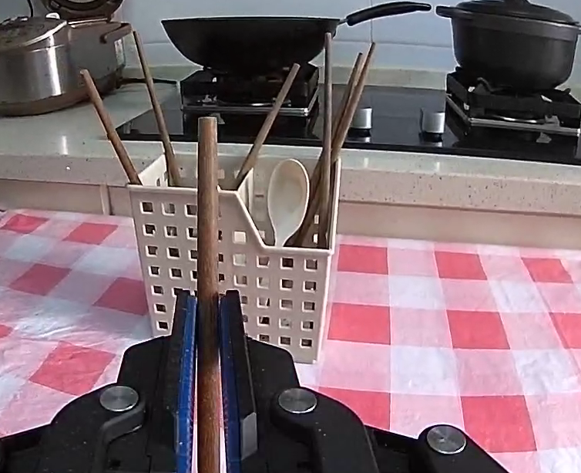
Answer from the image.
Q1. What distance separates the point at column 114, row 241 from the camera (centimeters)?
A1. 55.5 centimeters

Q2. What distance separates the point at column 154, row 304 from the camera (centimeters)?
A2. 36.8 centimeters

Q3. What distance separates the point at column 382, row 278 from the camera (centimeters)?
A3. 49.4 centimeters

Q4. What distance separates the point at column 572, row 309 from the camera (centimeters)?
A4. 43.2 centimeters

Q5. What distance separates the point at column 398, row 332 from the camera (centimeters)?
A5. 41.4 centimeters

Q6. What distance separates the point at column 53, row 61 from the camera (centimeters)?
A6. 74.4 centimeters

